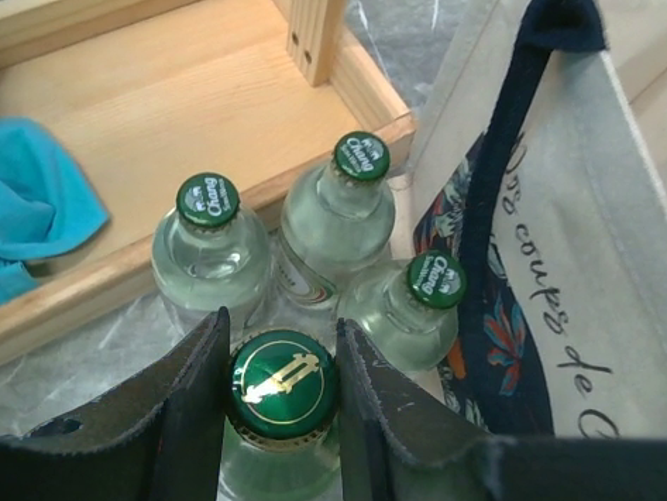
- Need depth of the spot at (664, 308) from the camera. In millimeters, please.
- Approximately 166 mm.
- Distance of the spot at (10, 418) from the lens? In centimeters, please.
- It's 34.0 cm away.
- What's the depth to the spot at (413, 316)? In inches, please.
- The spot at (413, 316) sits about 9.9 in away.
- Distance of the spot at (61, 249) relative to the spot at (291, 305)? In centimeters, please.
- Just about 16.1 cm.
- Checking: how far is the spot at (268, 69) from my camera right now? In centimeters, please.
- 46.9 cm.
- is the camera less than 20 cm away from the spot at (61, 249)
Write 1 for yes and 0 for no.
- 0
